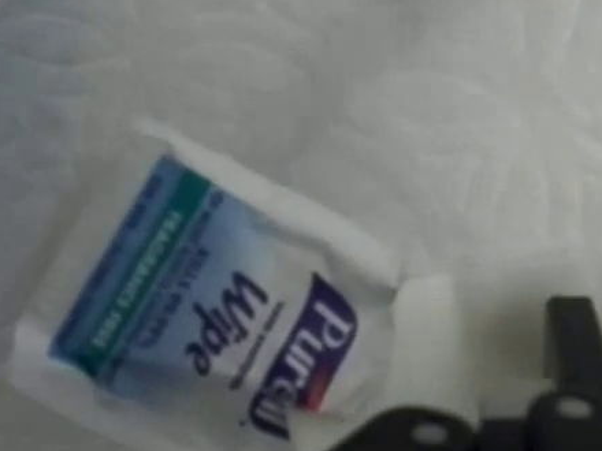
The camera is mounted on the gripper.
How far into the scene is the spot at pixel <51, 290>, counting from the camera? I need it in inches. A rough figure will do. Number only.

8

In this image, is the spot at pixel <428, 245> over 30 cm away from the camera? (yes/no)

no

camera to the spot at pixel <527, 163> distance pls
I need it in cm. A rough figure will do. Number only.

17

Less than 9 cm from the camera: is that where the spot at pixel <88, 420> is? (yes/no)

no

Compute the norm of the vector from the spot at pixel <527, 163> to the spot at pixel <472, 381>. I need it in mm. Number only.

41

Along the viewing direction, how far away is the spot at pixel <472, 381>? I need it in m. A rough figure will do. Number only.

0.18

